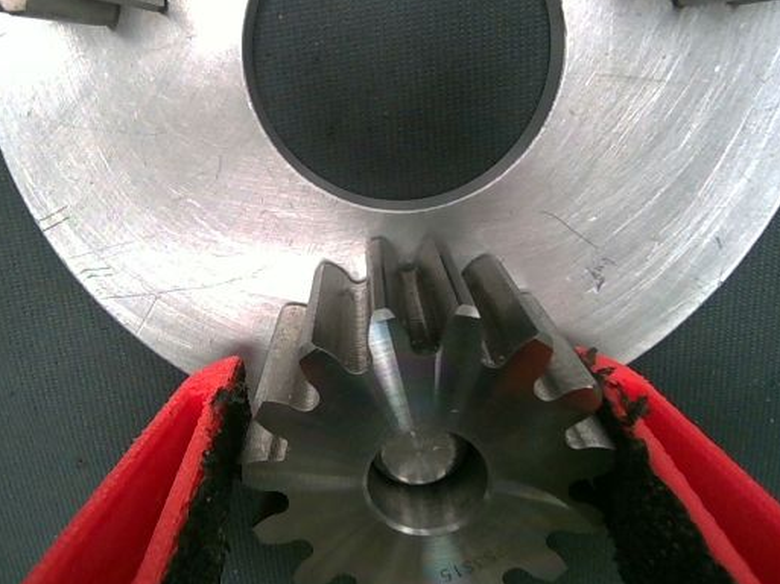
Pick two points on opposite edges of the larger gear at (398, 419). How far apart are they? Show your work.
Actual size ≈ 4.6 cm
Opposite edges: (257, 396), (610, 455)
Size in the image = √((610 - 257)² + (455 - 396)²) = 358 px
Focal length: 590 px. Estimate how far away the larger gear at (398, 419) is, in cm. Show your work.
Distance from the camera = focal length × actual size / size in the image = 590 × 4.6 / 358 = 7.6 cm
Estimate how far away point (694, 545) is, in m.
0.062
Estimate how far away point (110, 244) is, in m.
0.101
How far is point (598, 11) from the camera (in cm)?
9.0
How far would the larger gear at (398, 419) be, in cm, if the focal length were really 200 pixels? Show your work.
Distance from the camera = focal length × actual size / size in the image = 200 × 4.6 / 358 = 2.6 cm
